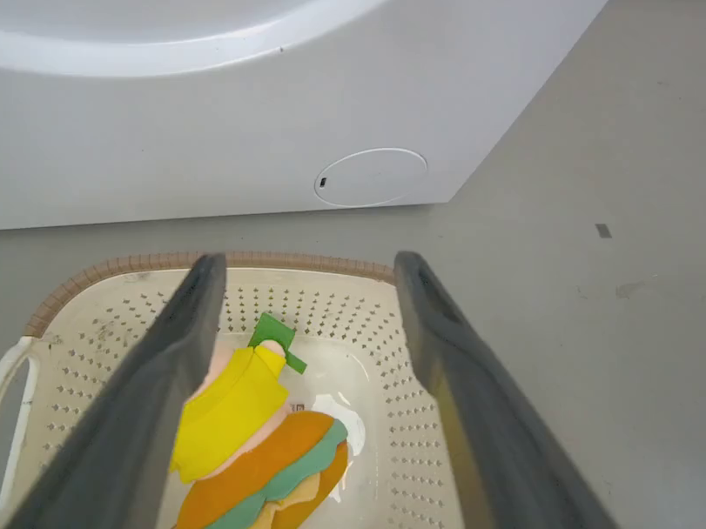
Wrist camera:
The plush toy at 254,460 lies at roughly 13 inches from the camera.
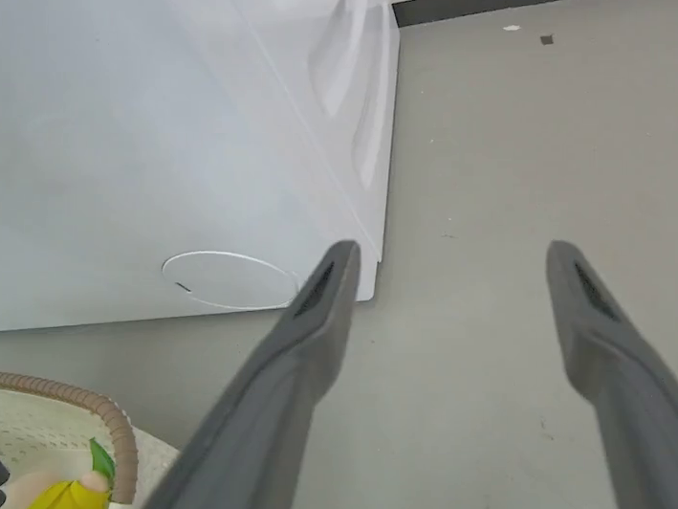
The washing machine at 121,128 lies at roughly 12 inches from the camera.
